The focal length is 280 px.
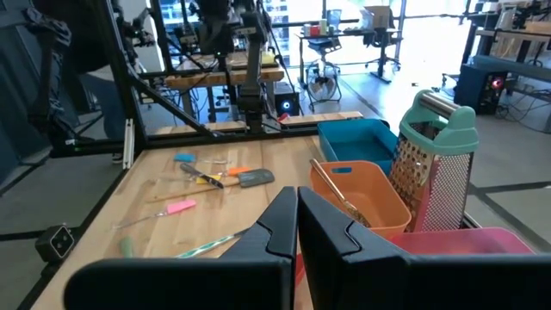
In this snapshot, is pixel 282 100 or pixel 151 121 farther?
pixel 282 100

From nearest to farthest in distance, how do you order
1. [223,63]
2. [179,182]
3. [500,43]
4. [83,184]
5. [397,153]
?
[397,153], [179,182], [223,63], [83,184], [500,43]

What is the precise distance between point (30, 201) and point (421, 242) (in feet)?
8.953

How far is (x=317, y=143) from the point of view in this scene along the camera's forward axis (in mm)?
867

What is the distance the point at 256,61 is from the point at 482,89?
10.580ft

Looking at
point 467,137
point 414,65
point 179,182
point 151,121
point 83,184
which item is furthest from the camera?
point 414,65

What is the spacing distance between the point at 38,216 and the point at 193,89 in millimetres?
1444

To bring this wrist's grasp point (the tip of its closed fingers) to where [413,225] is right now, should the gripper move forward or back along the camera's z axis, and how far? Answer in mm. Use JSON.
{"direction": "forward", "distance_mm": 367}

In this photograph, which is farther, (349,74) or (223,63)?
(349,74)

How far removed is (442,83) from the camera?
12.507ft

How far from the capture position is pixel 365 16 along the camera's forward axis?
382.4cm

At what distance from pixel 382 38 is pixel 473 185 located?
260.8cm

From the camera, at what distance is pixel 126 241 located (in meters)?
0.528

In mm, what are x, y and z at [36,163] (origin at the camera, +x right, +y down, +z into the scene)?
(-2280, 92, 2662)

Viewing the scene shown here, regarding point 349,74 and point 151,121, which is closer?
point 151,121

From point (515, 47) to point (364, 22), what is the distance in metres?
1.742

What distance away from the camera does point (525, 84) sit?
3.214 m

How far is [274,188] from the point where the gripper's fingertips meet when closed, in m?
0.561

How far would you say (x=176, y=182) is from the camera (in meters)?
0.705

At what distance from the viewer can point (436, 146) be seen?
1.346 feet

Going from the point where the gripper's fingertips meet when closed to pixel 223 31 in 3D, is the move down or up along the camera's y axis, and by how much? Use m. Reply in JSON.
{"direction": "up", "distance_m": 0.256}

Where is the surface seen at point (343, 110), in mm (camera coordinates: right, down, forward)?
(828, -512, 3343)

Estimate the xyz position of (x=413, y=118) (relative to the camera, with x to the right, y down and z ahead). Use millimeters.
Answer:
(245, -62, 491)

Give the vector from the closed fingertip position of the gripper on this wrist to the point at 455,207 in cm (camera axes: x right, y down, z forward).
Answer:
(28.7, 7.1, 34.7)

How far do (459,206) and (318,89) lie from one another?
11.015ft

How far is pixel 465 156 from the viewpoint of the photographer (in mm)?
417

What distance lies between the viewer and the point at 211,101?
2384 mm
